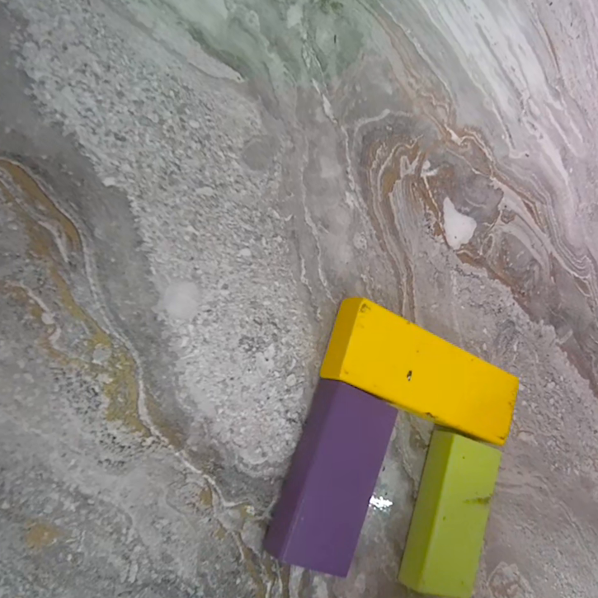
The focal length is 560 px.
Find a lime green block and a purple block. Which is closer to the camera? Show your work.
Lime green block: at (464, 462), depth ≈ 23.0 cm
Purple block: at (316, 520), depth ≈ 19.0 cm
Comparison: 19.0 < 23.0
Closer: purple block
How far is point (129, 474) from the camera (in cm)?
17.0
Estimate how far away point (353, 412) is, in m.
0.199
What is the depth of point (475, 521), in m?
0.234
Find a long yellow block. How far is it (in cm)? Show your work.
Position in the image: (388, 355)
Edges: (408, 411), (437, 337)
Size in pixels = sqrt((437 - 408)^2 + (411 - 337)^2) = 79 px
Actual size ≈ 3.0 cm
Distance = focal length * actual size / size in pixels = 560 * 3.0 / 79 = 21.3 cm
